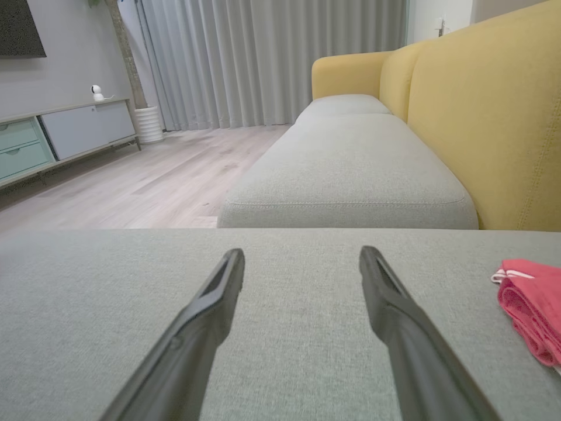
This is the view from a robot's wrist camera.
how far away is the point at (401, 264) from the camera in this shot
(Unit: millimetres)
305 mm

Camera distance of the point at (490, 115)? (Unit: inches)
22.5 in

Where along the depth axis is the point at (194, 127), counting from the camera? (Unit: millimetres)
4057 mm

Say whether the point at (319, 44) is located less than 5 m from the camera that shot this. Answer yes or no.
Yes

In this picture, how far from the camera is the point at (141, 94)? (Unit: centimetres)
335.6 cm

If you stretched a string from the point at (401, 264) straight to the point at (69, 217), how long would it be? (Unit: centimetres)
182.2 cm

